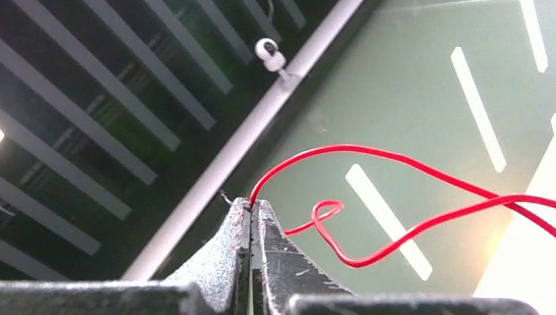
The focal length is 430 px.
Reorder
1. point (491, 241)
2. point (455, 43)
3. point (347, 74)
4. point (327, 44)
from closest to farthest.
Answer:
point (491, 241)
point (455, 43)
point (347, 74)
point (327, 44)

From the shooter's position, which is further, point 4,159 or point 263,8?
point 263,8

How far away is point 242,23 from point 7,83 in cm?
86.7

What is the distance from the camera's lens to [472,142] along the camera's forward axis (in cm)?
105.6

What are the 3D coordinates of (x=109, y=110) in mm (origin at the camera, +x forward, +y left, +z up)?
(1398, 571, 159)

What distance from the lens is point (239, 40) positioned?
1.646m

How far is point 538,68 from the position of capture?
1.083 meters

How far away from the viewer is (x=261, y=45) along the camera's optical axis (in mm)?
1585

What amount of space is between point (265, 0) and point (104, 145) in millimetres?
861

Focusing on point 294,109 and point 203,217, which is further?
point 294,109

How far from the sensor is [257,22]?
5.547ft

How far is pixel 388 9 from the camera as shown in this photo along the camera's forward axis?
1.724m

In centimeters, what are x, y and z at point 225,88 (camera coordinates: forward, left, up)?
(164.6, 20.9, 26.8)

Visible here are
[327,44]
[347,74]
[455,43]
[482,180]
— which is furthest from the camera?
[327,44]

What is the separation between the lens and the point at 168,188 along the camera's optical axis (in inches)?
61.48

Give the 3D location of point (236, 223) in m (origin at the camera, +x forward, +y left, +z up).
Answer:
(0.118, 0.012, -0.018)

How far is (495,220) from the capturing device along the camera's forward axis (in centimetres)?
87.6

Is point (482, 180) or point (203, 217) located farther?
point (203, 217)

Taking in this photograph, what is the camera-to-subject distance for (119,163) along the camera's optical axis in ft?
4.730

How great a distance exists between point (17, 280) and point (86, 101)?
0.618 meters

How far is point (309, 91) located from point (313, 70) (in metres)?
0.087

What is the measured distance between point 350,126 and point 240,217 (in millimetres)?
1290

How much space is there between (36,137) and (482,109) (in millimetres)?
1283
